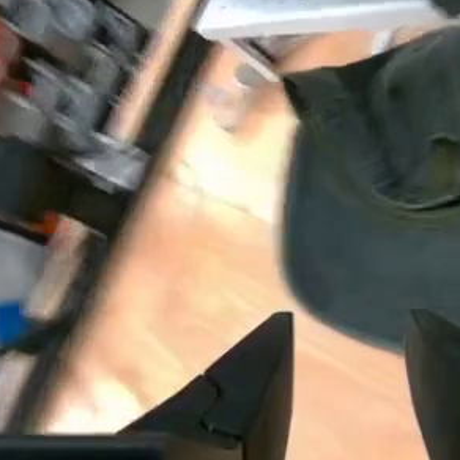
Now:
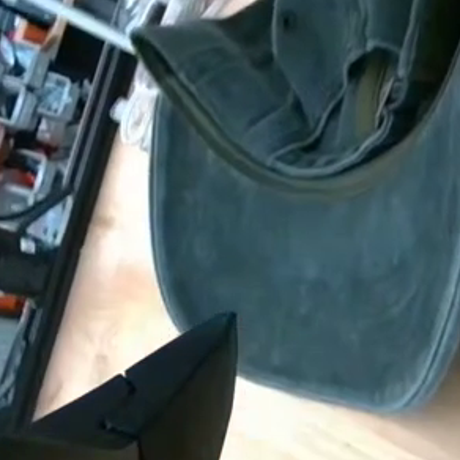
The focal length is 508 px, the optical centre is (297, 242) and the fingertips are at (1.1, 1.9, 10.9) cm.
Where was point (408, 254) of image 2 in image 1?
[459, 275]
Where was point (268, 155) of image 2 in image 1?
[370, 185]
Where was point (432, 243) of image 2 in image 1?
out of view
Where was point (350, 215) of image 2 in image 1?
[420, 239]
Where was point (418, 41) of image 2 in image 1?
out of view
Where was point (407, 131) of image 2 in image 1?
out of view
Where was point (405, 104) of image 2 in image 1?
out of view
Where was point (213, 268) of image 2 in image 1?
[318, 255]
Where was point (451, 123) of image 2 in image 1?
out of view
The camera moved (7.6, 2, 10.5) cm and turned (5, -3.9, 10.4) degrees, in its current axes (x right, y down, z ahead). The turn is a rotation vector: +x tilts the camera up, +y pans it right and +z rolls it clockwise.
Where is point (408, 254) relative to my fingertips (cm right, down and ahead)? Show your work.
Match in image 1: (459, 275)
Lens distortion: small
With the camera's turn undone = (459, 275) rotated by (-5, 3.9, -10.4) degrees = (507, 287)
Disparity in x = 507 - 408 = 99 px
Pixels from centre = 507 - 297 = 210 px
Depth = (focal length · move right - pixels from centre · move ahead) / disparity = (508 · 7.6 - 210 · 10.5) / 99 = (3860.8 - 2205) / 99 = 1655.8 / 99 = 16.7 cm
Right of the camera = (x - centre x) · depth / focal length = (408 - 297) · 16.7 / 508 = 3.6 cm
Down from the camera = (y - centre y) · depth / focal length = (254 - 242) · 16.7 / 508 = 0.4 cm
From the fingertips = (right, down, depth) - fingertips = (3.6, 0.4, 16.7) - (1.1, 1.9, 10.9) = (2.5, -1.5, 5.8) cm
Between the fingers? no
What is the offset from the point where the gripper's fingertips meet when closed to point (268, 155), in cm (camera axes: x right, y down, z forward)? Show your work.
Match in image 1: (370, 185)
Lens distortion: small
With the camera's turn undone = (370, 185) rotated by (-5, 3.9, -10.4) degrees = (397, 214)
Disparity in x = 397 - 268 = 129 px
Pixels from centre = 397 - 297 = 100 px
Depth = (focal length · move right - pixels from centre · move ahead) / disparity = (508 · 7.6 - 100 · 10.5) / 129 = (3860.8 - 1050) / 129 = 2810.8 / 129 = 21.8 cm
Right of the camera = (x - centre x) · depth / focal length = (268 - 297) · 21.8 / 508 = -1.2 cm
Down from the camera = (y - centre y) · depth / focal length = (155 - 242) · 21.8 / 508 = -3.7 cm
From the fingertips = (right, down, depth) - fingertips = (-1.2, -3.7, 21.8) - (1.1, 1.9, 10.9) = (-2.3, -5.6, 10.9) cm
Between the fingers? no
